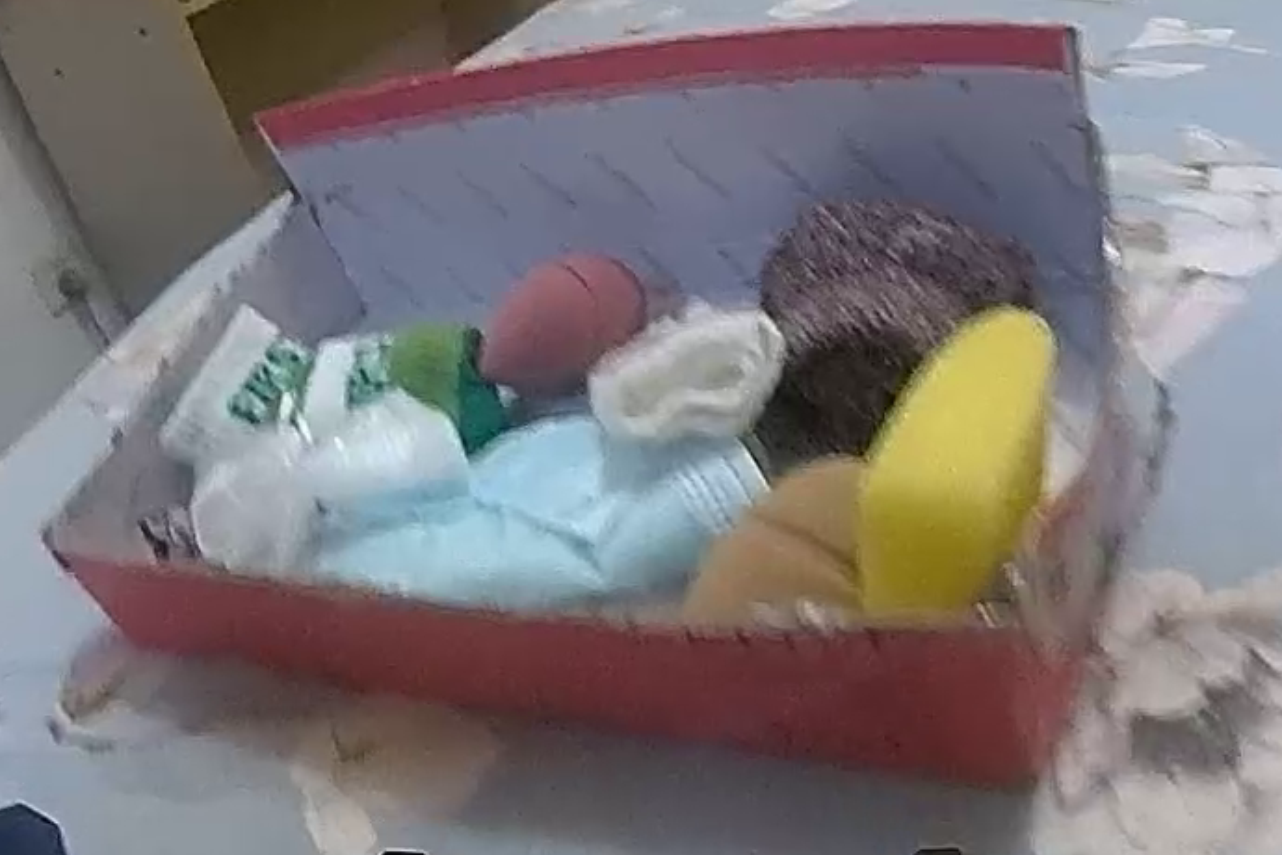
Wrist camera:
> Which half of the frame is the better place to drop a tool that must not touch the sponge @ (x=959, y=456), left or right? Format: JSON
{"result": "left"}
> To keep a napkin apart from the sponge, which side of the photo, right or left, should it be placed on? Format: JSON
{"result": "left"}
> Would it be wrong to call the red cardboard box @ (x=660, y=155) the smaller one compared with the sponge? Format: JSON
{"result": "yes"}
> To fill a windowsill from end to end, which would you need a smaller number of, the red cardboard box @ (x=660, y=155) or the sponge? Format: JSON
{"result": "the red cardboard box"}
